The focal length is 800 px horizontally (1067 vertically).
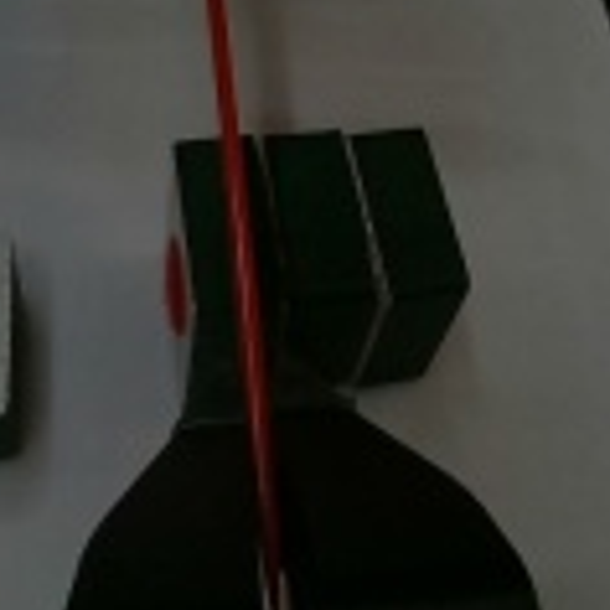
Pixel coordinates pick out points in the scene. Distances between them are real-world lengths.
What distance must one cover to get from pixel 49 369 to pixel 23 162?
0.05 meters

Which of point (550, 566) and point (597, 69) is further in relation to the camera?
point (597, 69)

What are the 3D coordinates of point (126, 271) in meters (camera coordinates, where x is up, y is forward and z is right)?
(0.007, 0.209, -0.048)

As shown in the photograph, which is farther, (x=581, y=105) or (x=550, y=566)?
(x=581, y=105)

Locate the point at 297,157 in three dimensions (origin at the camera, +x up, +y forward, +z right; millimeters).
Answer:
(25, 180, -2)

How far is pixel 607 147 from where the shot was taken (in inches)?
10.04

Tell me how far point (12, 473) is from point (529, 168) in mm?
163

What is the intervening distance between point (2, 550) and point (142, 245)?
0.07 metres

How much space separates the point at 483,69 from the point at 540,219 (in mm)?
44

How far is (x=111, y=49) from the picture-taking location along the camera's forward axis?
0.24 metres

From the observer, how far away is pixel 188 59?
241 millimetres

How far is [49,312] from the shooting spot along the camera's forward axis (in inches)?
7.91

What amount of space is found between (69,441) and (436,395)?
0.09 meters

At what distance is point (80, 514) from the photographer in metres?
0.18

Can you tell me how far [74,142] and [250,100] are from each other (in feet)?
0.17

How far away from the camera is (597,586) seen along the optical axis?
199 mm

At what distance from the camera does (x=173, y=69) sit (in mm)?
239

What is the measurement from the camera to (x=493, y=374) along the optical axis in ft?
0.71

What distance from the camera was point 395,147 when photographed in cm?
18.6

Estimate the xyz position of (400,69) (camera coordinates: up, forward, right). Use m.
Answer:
(0.056, 0.254, 0.030)
